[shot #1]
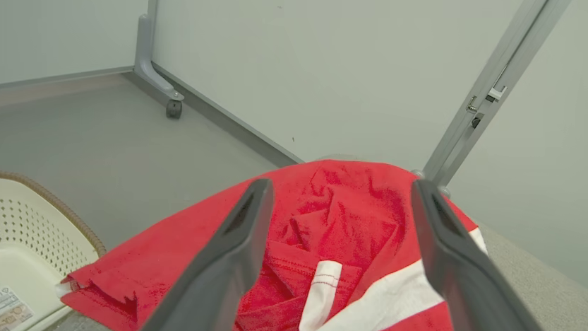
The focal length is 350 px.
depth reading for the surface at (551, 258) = 25.1in
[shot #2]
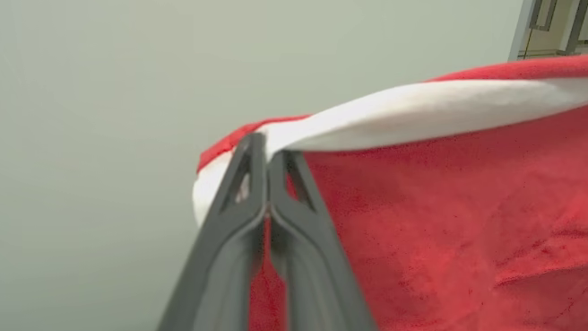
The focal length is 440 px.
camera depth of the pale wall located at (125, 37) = 18.9in
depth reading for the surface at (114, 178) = 21.6in
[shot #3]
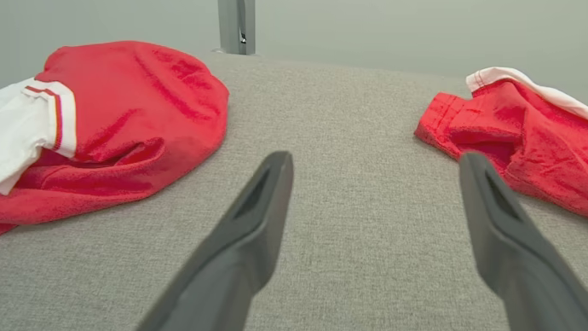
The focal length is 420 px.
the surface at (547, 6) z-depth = 26.5in
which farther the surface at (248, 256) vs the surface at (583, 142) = the surface at (583, 142)
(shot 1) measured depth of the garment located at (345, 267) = 8.3in
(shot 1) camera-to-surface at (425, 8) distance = 24.3in
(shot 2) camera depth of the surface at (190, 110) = 21.9in
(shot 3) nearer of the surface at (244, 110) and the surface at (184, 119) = the surface at (184, 119)
